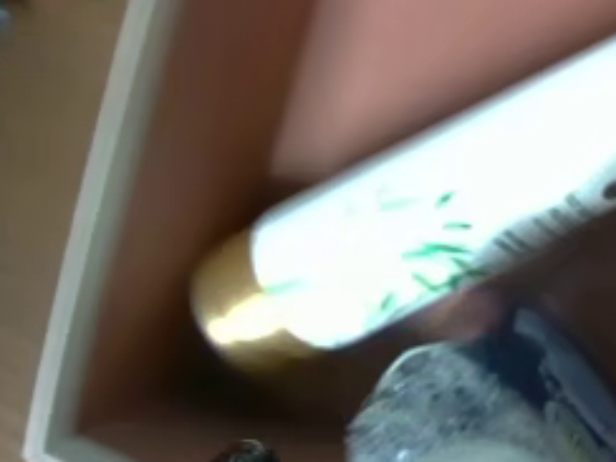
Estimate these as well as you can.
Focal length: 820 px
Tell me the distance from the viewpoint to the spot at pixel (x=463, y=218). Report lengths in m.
0.216 m

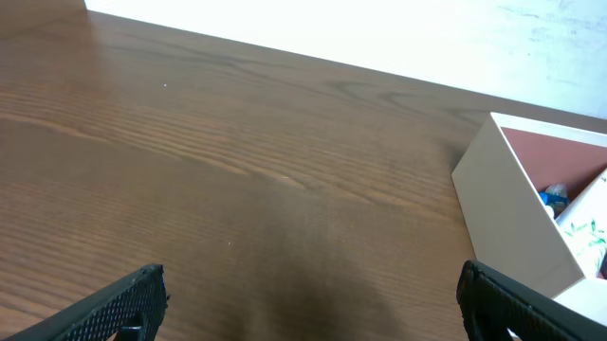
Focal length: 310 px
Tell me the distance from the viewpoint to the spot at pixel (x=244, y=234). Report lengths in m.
0.275 m

